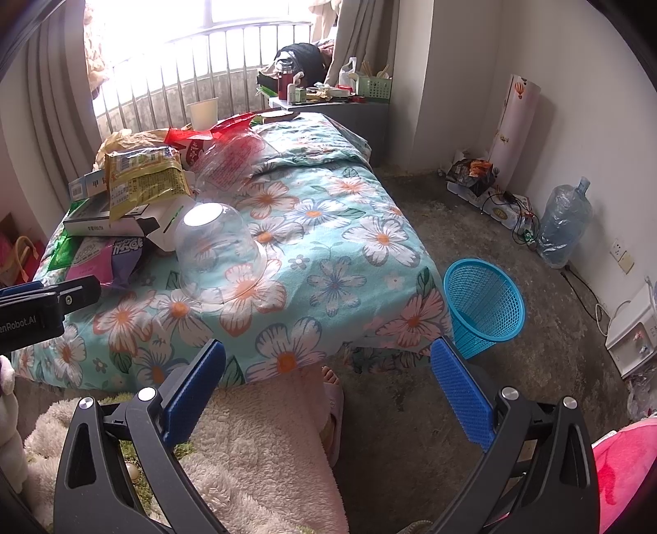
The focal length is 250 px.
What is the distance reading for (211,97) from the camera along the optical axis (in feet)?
5.74

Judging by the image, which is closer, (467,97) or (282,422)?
(282,422)

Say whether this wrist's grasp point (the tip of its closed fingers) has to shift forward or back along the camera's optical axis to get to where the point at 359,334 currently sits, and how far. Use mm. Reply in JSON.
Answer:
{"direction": "forward", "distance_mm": 77}

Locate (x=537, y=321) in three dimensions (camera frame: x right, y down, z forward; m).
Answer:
(0.850, 0.199, 0.732)

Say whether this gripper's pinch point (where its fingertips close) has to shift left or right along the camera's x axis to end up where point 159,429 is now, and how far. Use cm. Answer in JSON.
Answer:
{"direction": "left", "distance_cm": 5.0}

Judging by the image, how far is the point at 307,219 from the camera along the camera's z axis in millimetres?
264

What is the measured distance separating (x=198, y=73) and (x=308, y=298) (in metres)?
2.48

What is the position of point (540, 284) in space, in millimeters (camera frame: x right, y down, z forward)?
(1000, 58, 855)

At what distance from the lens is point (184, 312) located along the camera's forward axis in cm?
18.0

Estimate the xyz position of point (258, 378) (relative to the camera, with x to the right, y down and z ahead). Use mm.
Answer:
(-53, 85, 182)

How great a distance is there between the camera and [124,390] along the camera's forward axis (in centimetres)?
16.7

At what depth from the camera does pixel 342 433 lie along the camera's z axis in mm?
538

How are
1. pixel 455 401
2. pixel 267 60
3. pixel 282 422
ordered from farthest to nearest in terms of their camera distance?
1. pixel 267 60
2. pixel 282 422
3. pixel 455 401

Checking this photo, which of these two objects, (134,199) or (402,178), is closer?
(134,199)

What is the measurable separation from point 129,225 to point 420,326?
1.032 ft

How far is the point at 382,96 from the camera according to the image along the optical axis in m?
1.12

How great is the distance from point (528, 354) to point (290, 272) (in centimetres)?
91.4

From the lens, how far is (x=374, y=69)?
1.08 m

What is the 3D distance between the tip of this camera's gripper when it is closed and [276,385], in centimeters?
9.8

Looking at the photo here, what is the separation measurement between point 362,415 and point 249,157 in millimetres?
619

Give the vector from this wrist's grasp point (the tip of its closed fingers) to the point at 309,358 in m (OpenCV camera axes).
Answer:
(-0.014, 0.034, 0.065)

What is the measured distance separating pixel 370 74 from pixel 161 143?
126.3 cm

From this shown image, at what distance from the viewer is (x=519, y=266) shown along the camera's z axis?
0.93 meters

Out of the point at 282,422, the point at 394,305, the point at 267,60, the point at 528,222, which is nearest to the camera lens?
the point at 282,422

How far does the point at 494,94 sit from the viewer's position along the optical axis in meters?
1.05

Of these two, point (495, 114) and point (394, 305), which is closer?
point (394, 305)

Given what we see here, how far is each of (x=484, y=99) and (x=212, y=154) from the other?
172.1cm
